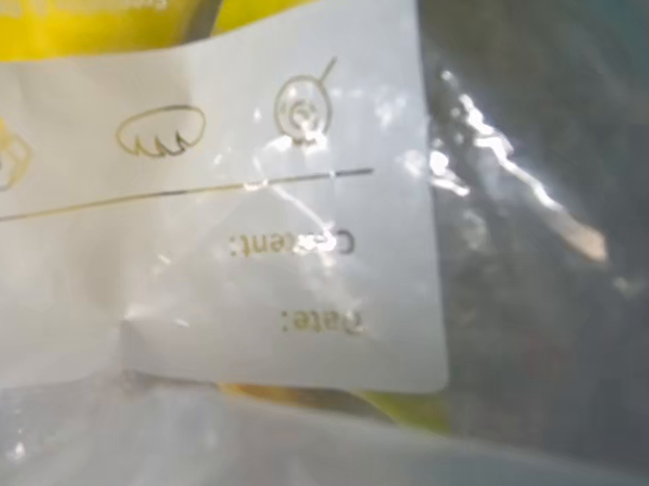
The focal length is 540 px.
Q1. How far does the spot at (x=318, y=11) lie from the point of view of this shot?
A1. Estimated at 106 millimeters.

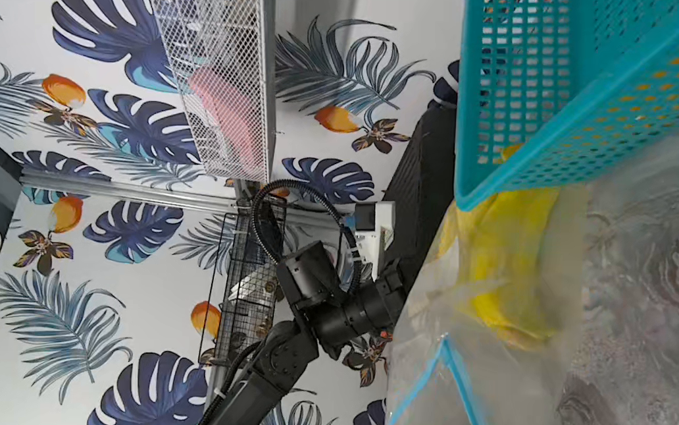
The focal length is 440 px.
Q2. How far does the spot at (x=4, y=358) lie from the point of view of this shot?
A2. Estimated at 932 millimeters.

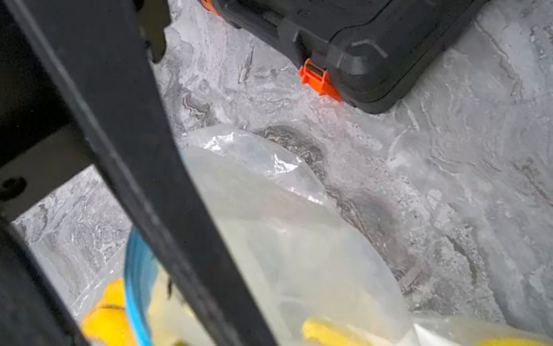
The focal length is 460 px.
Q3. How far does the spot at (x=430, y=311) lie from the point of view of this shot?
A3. Estimated at 367 millimeters.

